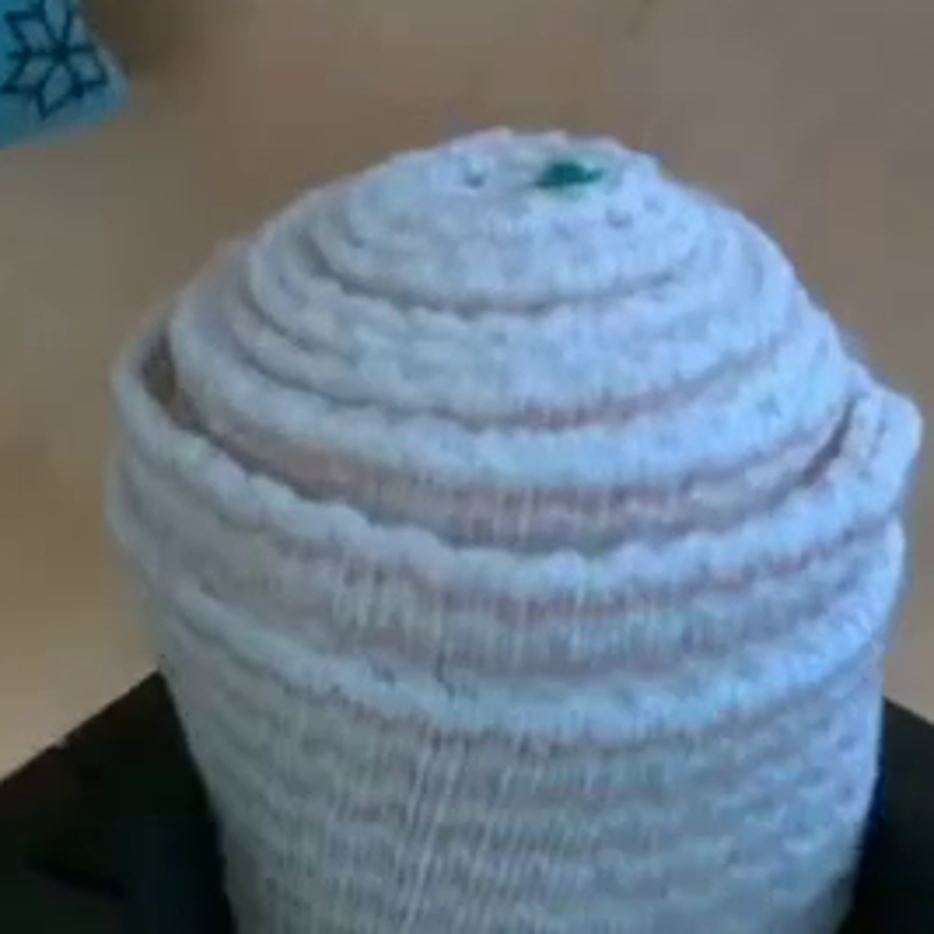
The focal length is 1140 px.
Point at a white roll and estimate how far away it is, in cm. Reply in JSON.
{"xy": [519, 603], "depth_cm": 6.2}
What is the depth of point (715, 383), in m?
0.066
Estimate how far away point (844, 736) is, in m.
0.070
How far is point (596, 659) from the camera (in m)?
0.063
